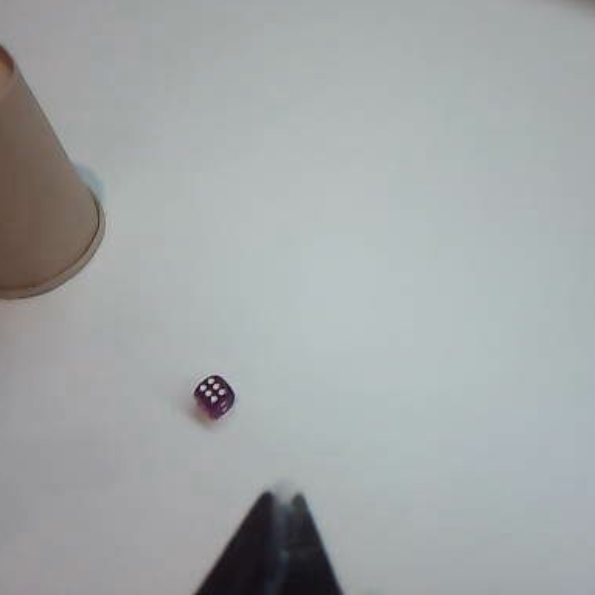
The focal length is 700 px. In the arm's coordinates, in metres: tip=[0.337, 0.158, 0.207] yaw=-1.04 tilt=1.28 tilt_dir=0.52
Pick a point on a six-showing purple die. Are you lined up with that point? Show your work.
Six-showing purple die: at (216, 396)
Spot straight below the gripper: below the image
Offset right in the image ≈ -0.037 m
Offset up in the image ≈ 0.096 m
Image right, in the arm's axes = (cos(yaw), sin(yaw)) = (cos(-1.04), sin(-1.04)) = (0.506, -0.862)
Image up, in the arm's axes = (-sin(yaw), cos(yaw)) = (0.862, 0.506)
Move = offset right × image right + offset up × image up = -0.037 × (0.506, -0.862) + 0.096 × (0.862, 0.506) = (0.064, 0.080) m
Target = tip + move = (0.337, 0.158) + (0.064, 0.080) = (0.401, 0.238) m
Length of the move = √(0.064² + 0.080²) = 0.102 m
Lined up (within 0.02 m)? 0.102 ≥ 0.02, so no
